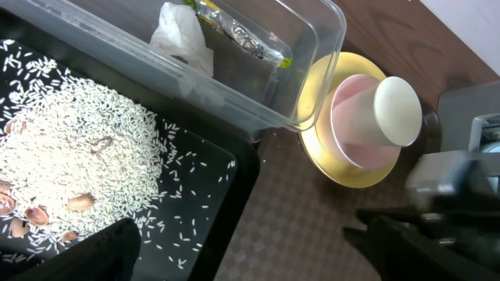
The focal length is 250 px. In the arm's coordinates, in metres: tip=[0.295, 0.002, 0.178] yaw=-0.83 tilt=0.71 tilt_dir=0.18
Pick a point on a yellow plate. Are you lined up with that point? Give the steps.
Yellow plate: pixel (356, 178)
Going straight down, the gripper lands at: (177, 194)
Offset right in the image ≈ 0.232 m
Offset up in the image ≈ 0.017 m
Image right, in the arm's axes = (cos(yaw), sin(yaw)) = (cos(-0.83), sin(-0.83)) = (0.675, -0.738)
Image up, in the arm's axes = (-sin(yaw), cos(yaw)) = (0.738, 0.675)
Move = offset right × image right + offset up × image up = 0.232 × (0.675, -0.738) + 0.017 × (0.738, 0.675) = (0.169, -0.160) m
New position = tip + move = (0.295, 0.002) + (0.169, -0.160) = (0.464, -0.158) m
Distance to move = √(0.169² + (-0.160)²) = 0.233 m
Lined up (within 0.02 m)? 0.233 ≥ 0.02, so no
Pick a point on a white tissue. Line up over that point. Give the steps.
White tissue: pixel (177, 38)
Going straight down, the gripper lands at: (177, 194)
Offset right in the image ≈ -0.010 m
Offset up in the image ≈ 0.155 m
Image right, in the arm's axes = (cos(yaw), sin(yaw)) = (cos(-0.83), sin(-0.83)) = (0.675, -0.738)
Image up, in the arm's axes = (-sin(yaw), cos(yaw)) = (0.738, 0.675)
Move = offset right × image right + offset up × image up = -0.010 × (0.675, -0.738) + 0.155 × (0.738, 0.675) = (0.108, 0.112) m
New position = tip + move = (0.295, 0.002) + (0.108, 0.112) = (0.403, 0.114) m
Distance to move = √(0.108² + 0.112²) = 0.156 m
Lined up already (within 0.02 m)? 0.156 ≥ 0.02, so no
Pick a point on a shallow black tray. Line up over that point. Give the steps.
Shallow black tray: pixel (219, 147)
Going straight down, the gripper lands at: (177, 194)
Offset right in the image ≈ 0.044 m
Offset up in the image ≈ 0.050 m
Image right, in the arm's axes = (cos(yaw), sin(yaw)) = (cos(-0.83), sin(-0.83)) = (0.675, -0.738)
Image up, in the arm's axes = (-sin(yaw), cos(yaw)) = (0.738, 0.675)
Move = offset right × image right + offset up × image up = 0.044 × (0.675, -0.738) + 0.050 × (0.738, 0.675) = (0.067, 0.001) m
New position = tip + move = (0.295, 0.002) + (0.067, 0.001) = (0.362, 0.003) m
Distance to move = √(0.067² + 0.001²) = 0.067 m
Lined up already (within 0.02 m)? 0.067 ≥ 0.02, so no
